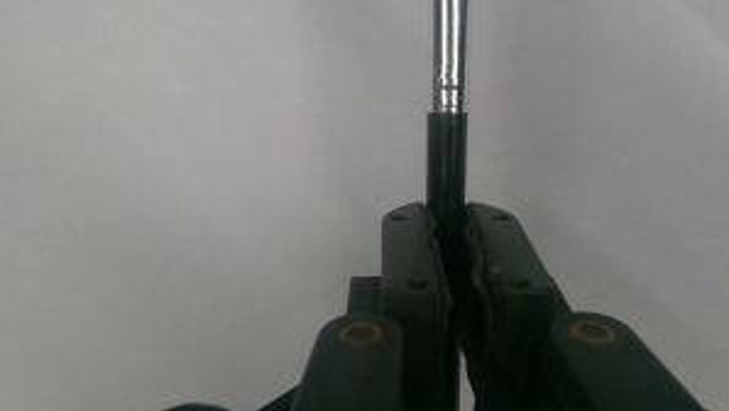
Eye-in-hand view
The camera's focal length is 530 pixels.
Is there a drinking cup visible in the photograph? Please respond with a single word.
No
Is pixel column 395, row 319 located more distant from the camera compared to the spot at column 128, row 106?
no
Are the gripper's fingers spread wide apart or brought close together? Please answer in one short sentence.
The gripper's fingers are brought close together.
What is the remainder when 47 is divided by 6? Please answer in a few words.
The remainder is 5
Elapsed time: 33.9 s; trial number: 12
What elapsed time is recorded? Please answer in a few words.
33.9 seconds
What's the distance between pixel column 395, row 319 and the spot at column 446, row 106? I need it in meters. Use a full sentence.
A string stretched from pixel column 395, row 319 to the spot at column 446, row 106 would measure 0.034 meters.
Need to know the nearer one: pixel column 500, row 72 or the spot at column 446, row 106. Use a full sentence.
Out of pixel column 500, row 72 and the spot at column 446, row 106, closest to the camera is the spot at column 446, row 106.
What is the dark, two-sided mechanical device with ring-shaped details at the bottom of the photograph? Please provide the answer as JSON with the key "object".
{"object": "robotic gripper"}
